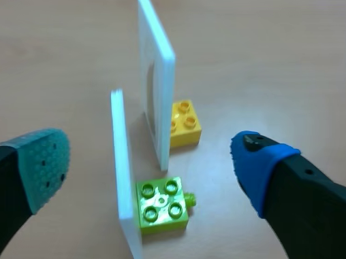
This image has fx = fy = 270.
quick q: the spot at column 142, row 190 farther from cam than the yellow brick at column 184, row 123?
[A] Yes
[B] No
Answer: B
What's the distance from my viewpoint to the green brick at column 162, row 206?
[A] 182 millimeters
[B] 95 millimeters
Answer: A
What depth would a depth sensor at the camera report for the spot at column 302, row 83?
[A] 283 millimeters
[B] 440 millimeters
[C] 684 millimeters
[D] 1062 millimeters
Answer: A
